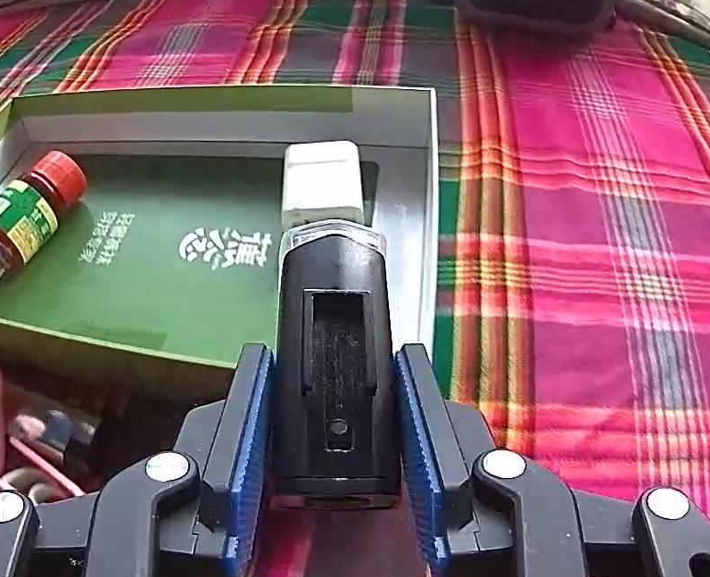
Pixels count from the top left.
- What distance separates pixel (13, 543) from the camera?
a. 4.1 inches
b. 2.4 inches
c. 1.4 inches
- b.
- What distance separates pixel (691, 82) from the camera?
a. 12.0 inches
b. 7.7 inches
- a.
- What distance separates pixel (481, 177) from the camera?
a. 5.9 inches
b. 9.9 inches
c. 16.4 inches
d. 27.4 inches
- b.
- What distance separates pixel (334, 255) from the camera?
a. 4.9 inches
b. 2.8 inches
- a.
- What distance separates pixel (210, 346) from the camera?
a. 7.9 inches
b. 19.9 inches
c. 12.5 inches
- a.
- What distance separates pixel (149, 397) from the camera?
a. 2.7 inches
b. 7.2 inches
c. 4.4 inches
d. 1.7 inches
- b.
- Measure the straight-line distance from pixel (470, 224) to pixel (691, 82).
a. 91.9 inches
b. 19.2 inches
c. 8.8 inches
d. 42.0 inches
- c.
